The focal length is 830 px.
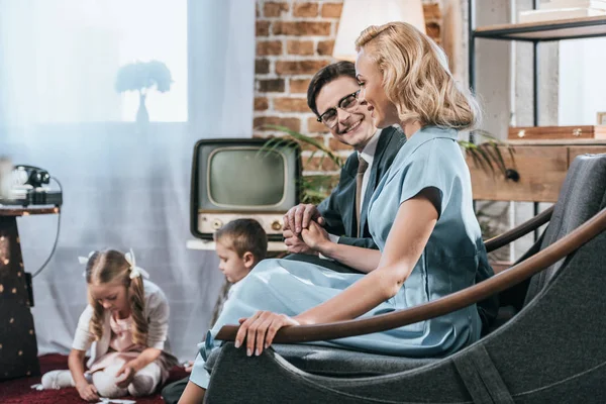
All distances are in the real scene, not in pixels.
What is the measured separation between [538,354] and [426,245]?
32 centimetres

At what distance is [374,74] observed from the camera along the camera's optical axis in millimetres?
1682

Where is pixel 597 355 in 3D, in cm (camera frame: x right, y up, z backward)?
(50, -26, -141)

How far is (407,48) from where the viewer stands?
5.42 feet

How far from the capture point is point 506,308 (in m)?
1.99

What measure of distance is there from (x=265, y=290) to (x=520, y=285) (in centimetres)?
64

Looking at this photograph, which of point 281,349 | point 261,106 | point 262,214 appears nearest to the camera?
point 281,349

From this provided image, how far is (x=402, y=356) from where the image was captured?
159cm

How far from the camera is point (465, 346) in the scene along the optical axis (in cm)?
162

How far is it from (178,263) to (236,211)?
64 centimetres

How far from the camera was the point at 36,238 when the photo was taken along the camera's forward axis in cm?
360

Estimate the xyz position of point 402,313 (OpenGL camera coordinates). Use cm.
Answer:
(17, -19, -141)

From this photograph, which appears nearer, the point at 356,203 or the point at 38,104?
the point at 356,203

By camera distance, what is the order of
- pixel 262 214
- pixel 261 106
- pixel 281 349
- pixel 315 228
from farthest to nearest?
pixel 261 106 → pixel 262 214 → pixel 315 228 → pixel 281 349

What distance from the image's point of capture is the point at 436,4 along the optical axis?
12.1 feet

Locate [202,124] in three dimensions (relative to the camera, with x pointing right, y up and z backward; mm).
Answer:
(-432, 332, -3584)

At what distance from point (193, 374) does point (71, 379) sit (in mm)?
1463

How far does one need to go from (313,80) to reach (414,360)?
1.03 metres

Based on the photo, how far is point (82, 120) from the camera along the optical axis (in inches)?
141

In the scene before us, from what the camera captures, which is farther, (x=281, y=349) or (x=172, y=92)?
(x=172, y=92)

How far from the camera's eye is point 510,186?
9.86 feet

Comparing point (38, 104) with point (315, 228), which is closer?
point (315, 228)

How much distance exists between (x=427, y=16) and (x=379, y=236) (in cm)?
223
